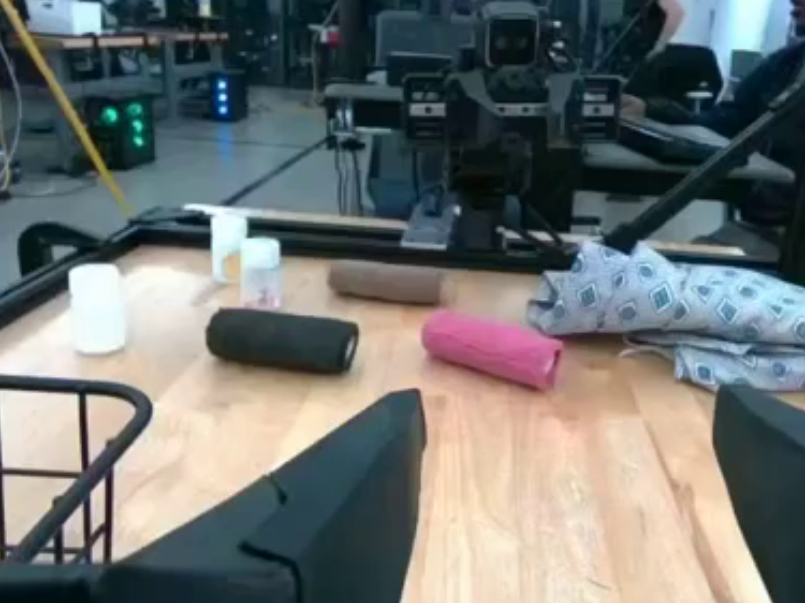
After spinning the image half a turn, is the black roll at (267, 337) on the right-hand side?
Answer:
yes
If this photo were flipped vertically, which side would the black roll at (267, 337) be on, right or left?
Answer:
left
